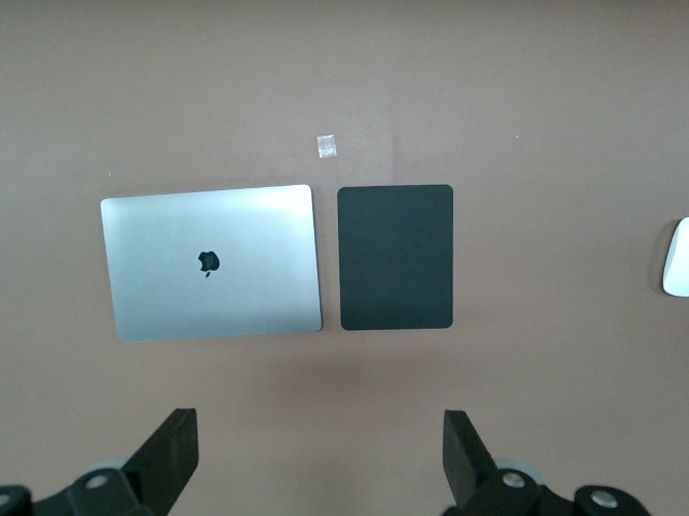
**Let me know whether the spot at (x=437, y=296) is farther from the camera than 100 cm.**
Nope

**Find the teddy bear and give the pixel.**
No teddy bear visible

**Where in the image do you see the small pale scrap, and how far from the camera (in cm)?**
(x=324, y=146), 58.3 cm

